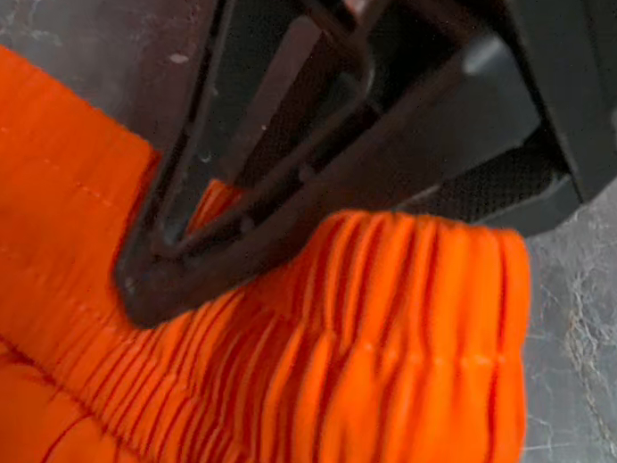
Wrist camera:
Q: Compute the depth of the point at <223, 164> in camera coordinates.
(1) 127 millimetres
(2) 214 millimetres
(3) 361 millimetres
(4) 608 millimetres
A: (1) 127 millimetres
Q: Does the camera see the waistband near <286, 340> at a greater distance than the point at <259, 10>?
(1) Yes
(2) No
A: (2) No
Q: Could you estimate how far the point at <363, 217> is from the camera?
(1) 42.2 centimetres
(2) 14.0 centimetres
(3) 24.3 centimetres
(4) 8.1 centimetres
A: (4) 8.1 centimetres
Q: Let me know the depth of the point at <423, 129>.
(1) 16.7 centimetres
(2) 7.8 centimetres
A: (2) 7.8 centimetres
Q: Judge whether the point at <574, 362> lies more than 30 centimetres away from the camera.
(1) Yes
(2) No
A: (2) No
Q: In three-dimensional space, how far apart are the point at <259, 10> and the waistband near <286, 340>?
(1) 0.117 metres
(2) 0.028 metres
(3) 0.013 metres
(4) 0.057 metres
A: (4) 0.057 metres
